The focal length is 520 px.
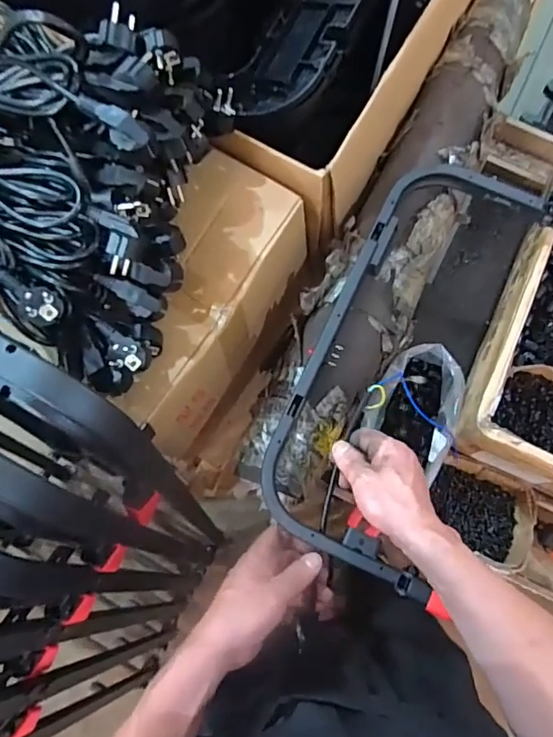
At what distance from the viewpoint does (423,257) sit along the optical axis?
66.0 centimetres

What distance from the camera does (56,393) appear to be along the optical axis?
1.552ft

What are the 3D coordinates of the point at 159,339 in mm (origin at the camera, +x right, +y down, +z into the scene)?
(-118, -31, 580)

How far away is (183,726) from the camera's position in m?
0.456

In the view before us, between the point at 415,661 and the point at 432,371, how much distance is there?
39.3 cm

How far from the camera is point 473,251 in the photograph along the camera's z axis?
845 mm

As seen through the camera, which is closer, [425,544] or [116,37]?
[425,544]

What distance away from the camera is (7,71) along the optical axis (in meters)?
0.543

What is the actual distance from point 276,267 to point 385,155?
24.5 cm

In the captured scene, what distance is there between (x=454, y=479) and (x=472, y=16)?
2.217 feet

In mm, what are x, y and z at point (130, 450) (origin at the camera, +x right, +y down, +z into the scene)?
(-140, 81, 548)

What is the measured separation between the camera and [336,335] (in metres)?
0.614

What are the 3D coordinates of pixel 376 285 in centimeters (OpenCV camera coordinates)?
(13.0, -10.4, 63.9)

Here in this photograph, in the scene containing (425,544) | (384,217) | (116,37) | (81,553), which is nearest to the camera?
(425,544)

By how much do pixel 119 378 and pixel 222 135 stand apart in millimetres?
292

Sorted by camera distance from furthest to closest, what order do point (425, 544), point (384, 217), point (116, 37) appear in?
point (384, 217) > point (116, 37) > point (425, 544)

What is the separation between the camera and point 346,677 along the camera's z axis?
0.542 m

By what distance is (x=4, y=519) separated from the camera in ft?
1.529

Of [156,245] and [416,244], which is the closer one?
[156,245]

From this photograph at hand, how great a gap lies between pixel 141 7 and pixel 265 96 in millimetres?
158

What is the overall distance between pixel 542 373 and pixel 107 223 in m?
0.594

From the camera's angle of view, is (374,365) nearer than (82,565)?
No

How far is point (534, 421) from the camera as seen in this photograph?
28.05 inches
